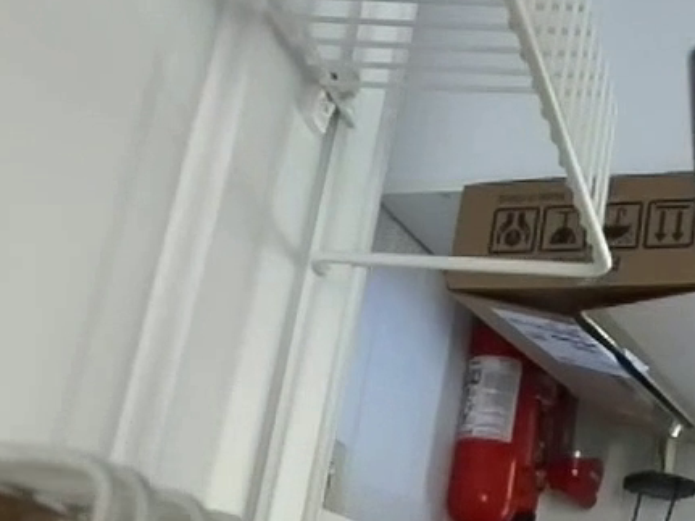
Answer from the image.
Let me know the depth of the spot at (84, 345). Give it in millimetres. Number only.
341
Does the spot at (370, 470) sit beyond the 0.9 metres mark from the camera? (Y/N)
Y
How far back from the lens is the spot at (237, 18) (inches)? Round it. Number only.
16
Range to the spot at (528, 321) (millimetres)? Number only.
1136
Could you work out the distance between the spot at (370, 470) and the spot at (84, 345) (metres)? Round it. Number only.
0.83
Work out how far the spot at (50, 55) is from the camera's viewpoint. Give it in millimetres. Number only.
330
